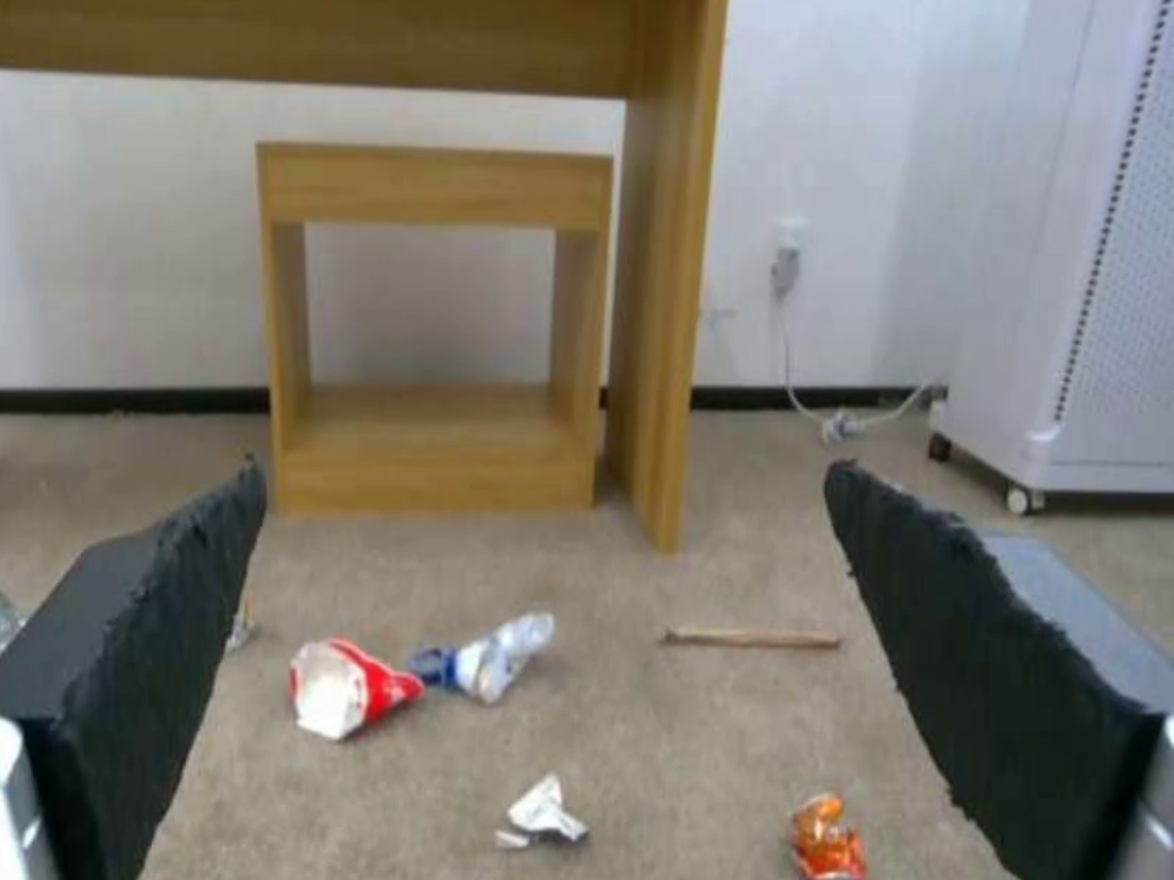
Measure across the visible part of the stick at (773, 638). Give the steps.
Actual span ~ 25.8 cm
Opposite edges: (663, 635), (841, 641)
Apparent span = sqrt((841 - 663)**2 + (641 - 635)**2) = 178 px
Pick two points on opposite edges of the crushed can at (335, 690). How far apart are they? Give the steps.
Actual span ~ 12.4 cm
Opposite edges: (290, 667), (384, 715)
Apparent span = sqrt((384 - 290)**2 + (715 - 667)**2) = 106 px
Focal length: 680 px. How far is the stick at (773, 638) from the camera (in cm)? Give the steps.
Distance = focal length * actual span / apparent span = 680 * 25.8 / 178 = 98.6 cm
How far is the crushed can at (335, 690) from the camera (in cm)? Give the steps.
Distance = focal length * actual span / apparent span = 680 * 12.4 / 106 = 79.5 cm
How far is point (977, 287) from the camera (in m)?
1.44
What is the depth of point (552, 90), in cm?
129.7
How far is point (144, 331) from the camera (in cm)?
157.7
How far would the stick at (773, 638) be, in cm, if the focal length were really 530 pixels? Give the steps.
Distance = focal length * actual span / apparent span = 530 * 25.8 / 178 = 76.8 cm
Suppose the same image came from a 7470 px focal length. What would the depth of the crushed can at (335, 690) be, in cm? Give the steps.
Distance = focal length * actual span / apparent span = 7470 * 12.4 / 106 = 873.8 cm
